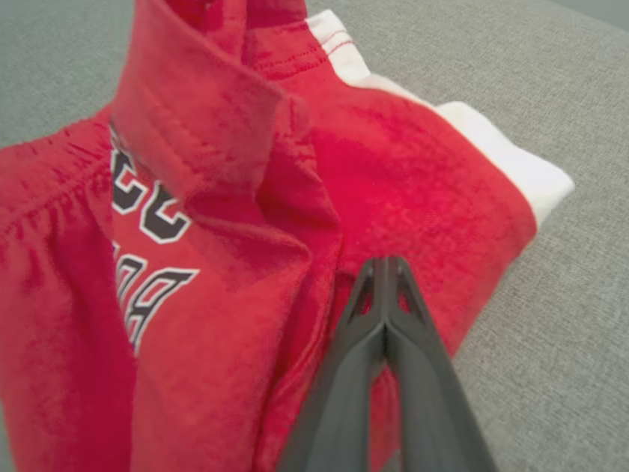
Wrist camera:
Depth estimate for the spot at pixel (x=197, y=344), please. 3.4 in.
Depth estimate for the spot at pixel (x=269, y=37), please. 5.4 in.
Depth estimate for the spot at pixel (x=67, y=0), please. 11.7 in.
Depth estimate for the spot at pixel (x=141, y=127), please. 3.9 in.
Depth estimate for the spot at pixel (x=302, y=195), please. 4.2 in.
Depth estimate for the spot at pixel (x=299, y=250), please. 3.9 in.
